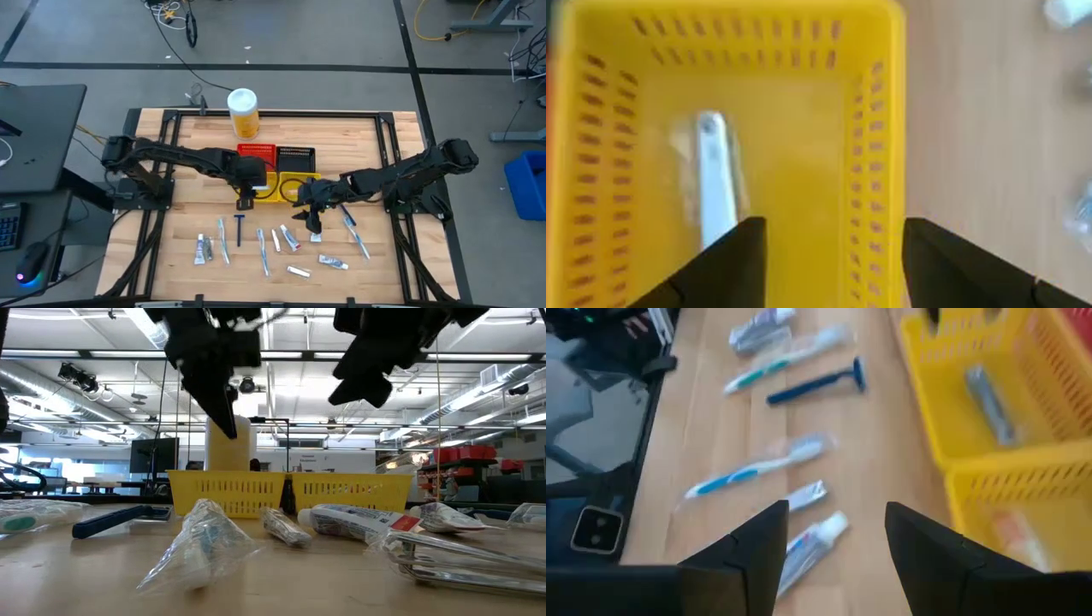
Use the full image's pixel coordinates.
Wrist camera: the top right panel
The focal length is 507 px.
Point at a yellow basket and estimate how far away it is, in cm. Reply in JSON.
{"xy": [874, 168], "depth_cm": 17.8}
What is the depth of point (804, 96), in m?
0.22
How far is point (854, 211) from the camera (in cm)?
20.2
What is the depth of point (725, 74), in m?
0.22
